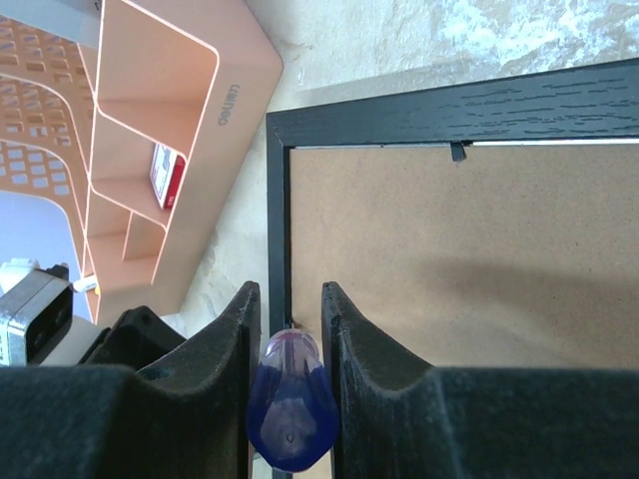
is the point at (372,375) behind the point at (399,144) depth-wise
No.
Which one's further back, the point at (415,306) or the point at (632,310)? Use a full sentence.
Of the two, the point at (415,306) and the point at (632,310), the farther is the point at (415,306).
Let me know the depth of the point at (570,351). Measure in centimetres. Tell me briefly.
The point at (570,351) is at a depth of 13.2 centimeters.
From the camera, how far is the point at (252,293)? Measure in centimetres. Use a full sentence.
The estimated depth of the point at (252,293) from the camera is 12.7 centimeters.
